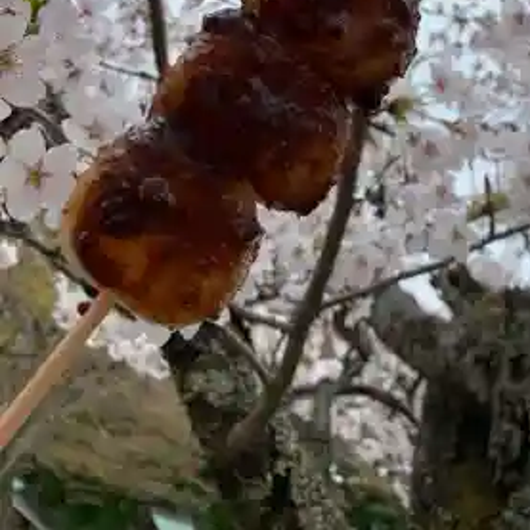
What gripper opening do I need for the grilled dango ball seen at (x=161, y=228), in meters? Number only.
0.040
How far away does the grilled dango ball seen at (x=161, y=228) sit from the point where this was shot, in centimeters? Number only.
37.7
